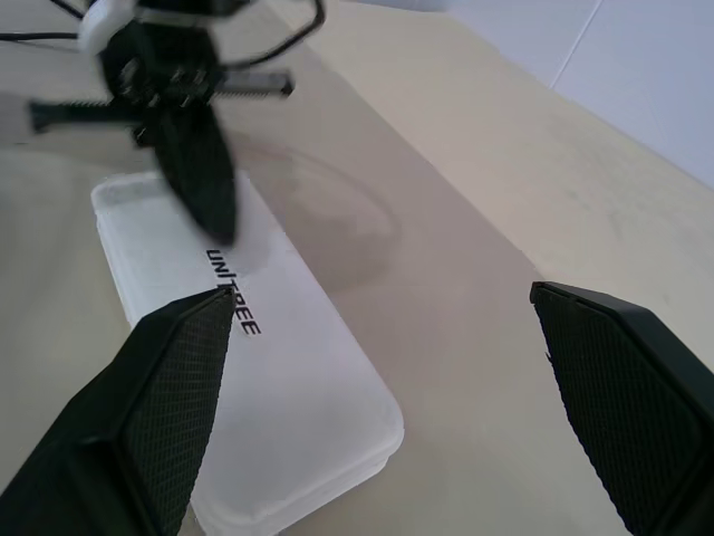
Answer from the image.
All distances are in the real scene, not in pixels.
1. dist the spot at pixel x=552, y=163 to the spot at pixel x=136, y=419?
586 millimeters
2. Estimate the distance from the camera to the spot at pixel x=552, y=163.
550 millimeters
3. Range to the spot at pixel x=678, y=239?
482 millimeters
4. Measure the straight-line distance from the spot at pixel x=678, y=239 to the spot at pixel x=629, y=415.
526 millimeters
